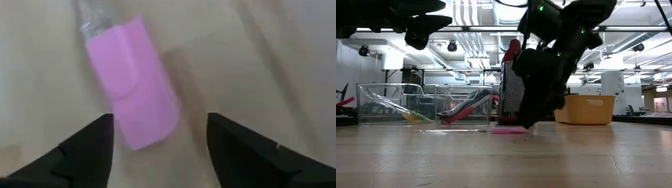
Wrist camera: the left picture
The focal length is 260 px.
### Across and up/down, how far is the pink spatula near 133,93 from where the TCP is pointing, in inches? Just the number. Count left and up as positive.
0.6, 0.3

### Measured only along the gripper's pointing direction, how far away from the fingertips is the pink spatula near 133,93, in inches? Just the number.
0.8

